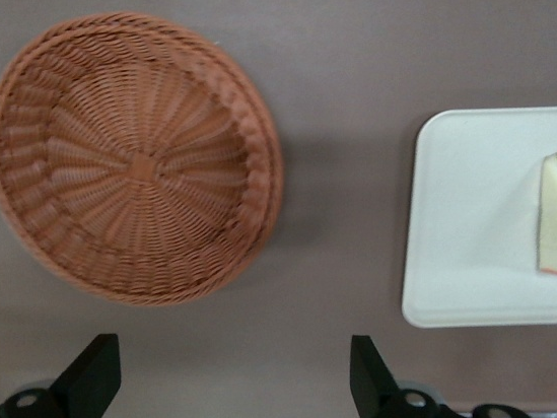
I need the actual distance from the basket located at 134,159 to the tray located at 468,220, not the on-screen one. Measure in centimeters. Round it.
38 centimetres
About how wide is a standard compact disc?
About 12 cm
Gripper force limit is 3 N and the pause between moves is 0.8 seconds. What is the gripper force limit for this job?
3 N
depth of the tray located at 468,220
Measure in centimeters. Round it.
46 centimetres
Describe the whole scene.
A round, reddish-brown woven basket sits on a plain grey surface, seen from above. To the right is a white tray with rounded corners, holding a pale item that is cut off by the edge of the photo. Two black gripper fingers show along the bottom.
Estimate how far from the lens the basket located at 134,159 is. Measure in centimeters. Round it.
42 centimetres
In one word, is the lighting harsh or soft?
Soft
How far does the camera sit from the surface at 350,409 in centimeters? Round it.
55 centimetres
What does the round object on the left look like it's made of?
It looks like woven wicker or a similar woven material.
